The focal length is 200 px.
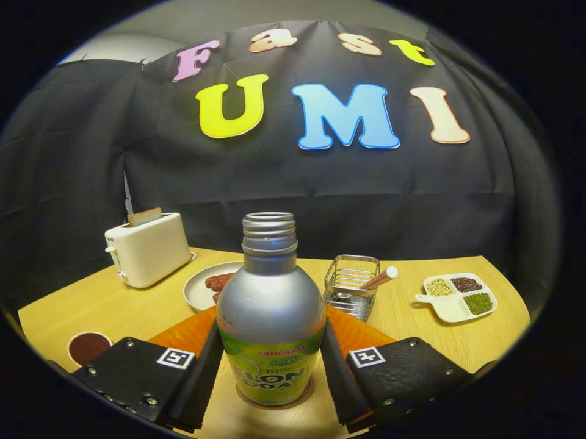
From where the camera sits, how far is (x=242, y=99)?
0.584m

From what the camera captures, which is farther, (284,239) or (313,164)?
(313,164)

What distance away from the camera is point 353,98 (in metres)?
0.507

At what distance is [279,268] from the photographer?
96 mm

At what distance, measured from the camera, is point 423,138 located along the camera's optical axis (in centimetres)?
48.3

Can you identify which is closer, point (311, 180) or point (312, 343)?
point (312, 343)

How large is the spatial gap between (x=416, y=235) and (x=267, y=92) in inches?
28.90

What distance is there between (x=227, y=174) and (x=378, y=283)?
0.619 m

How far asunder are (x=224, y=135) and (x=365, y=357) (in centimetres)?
75.4

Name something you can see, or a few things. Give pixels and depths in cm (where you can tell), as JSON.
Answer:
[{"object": "silver bottle", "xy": [270, 293], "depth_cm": 9.0}, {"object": "white toaster", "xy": [148, 249], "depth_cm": 39.4}, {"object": "white cup", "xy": [90, 347]}, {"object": "orange mat", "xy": [187, 333], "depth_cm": 8.4}, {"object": "plate", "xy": [199, 286], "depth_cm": 36.7}, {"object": "wire basket", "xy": [350, 283]}]

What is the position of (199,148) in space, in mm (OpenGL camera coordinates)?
(-345, 316, -658)

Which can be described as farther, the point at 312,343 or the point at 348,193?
the point at 348,193

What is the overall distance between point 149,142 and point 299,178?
76.3 centimetres

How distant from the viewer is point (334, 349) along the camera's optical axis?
81mm

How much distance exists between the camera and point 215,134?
2.078 ft

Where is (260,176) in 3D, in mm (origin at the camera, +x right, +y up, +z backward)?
(-102, 161, -630)

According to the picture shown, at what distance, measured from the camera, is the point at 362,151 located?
54.3 cm

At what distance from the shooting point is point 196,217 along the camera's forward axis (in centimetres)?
72.1
